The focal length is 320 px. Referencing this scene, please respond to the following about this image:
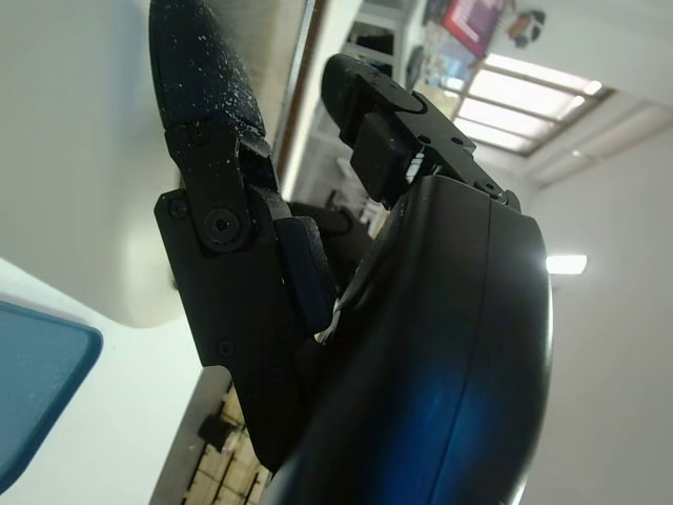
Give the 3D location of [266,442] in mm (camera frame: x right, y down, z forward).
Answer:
(-13, 42, 68)

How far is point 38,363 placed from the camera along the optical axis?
263 mm

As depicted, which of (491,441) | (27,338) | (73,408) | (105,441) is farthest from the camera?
(105,441)

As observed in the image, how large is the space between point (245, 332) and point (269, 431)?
0.022m

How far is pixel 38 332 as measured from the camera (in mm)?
251

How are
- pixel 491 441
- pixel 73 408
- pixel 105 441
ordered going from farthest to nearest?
pixel 105 441
pixel 73 408
pixel 491 441

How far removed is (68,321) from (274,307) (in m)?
0.301

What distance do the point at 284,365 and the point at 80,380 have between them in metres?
0.356

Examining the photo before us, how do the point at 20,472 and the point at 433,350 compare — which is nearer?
the point at 433,350

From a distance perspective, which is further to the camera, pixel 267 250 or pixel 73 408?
pixel 73 408

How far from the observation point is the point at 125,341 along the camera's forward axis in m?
0.365

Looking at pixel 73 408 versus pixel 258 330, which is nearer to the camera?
pixel 258 330

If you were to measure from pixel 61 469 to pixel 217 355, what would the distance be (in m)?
0.442

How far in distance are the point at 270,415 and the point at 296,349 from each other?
0.015 m

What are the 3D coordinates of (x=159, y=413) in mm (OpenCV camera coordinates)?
(-275, 276, 520)

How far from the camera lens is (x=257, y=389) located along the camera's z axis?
6.8 centimetres

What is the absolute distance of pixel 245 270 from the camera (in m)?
0.069

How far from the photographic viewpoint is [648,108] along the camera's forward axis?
9.338ft

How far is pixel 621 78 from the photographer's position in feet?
8.634

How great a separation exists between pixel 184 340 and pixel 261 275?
503mm

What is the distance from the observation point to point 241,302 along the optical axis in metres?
0.068

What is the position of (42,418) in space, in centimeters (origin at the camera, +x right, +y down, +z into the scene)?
(-26.6, 16.1, 28.8)

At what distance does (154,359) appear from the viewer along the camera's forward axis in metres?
0.438
